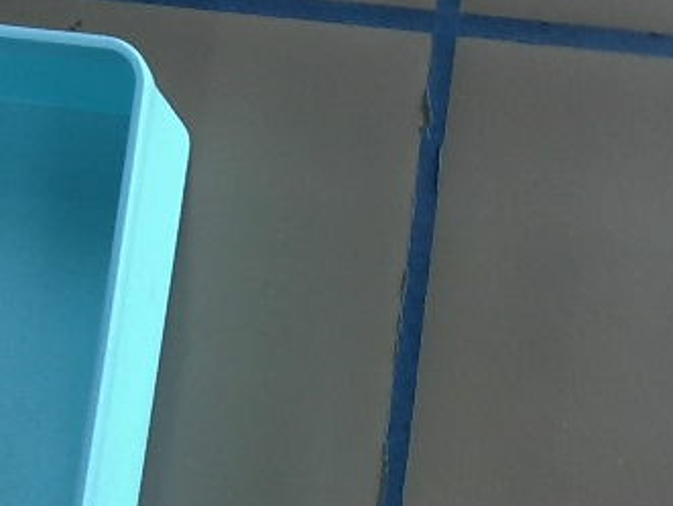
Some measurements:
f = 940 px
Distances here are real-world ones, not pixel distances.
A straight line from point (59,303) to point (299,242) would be 107 millimetres long.
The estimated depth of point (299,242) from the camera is 405 millimetres.
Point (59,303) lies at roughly 409 millimetres from the camera.
